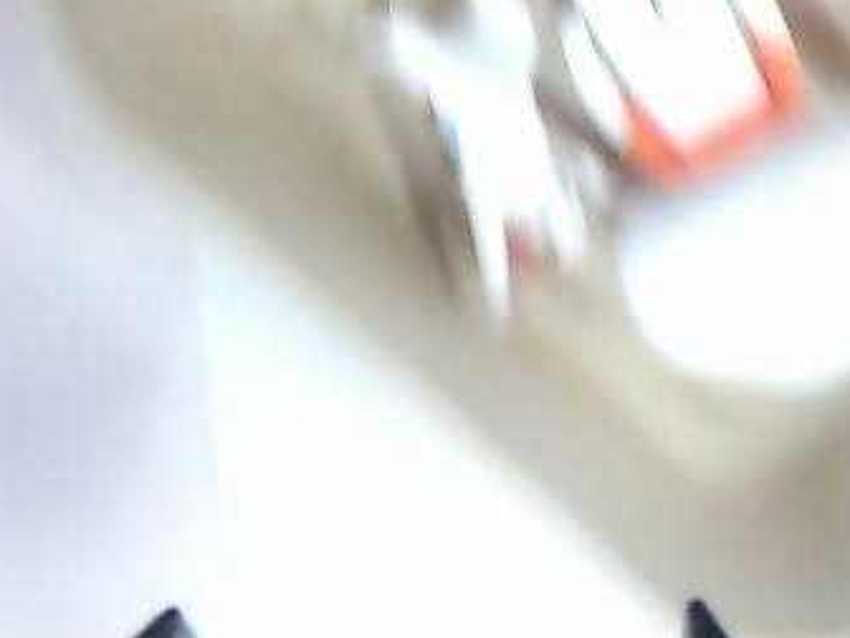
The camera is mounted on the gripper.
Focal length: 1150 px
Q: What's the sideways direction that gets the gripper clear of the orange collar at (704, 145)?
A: Left.
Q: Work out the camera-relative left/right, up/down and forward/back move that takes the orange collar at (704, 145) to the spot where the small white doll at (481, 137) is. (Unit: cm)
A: 3.8 centimetres left / 0.1 centimetres up / 0.1 centimetres back.
